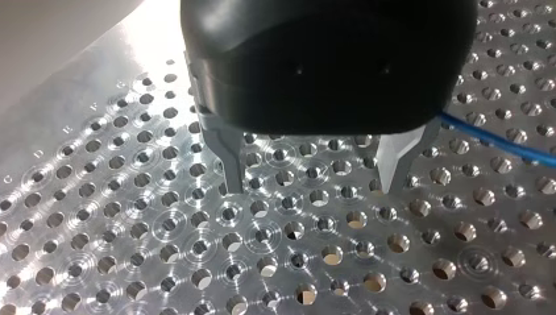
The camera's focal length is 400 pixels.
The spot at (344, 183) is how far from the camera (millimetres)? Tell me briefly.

That's 187 mm.

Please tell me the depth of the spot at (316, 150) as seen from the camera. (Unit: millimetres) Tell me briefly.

Somewhere near 200 mm.

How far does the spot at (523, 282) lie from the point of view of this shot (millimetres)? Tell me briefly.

Looks like 153 mm.

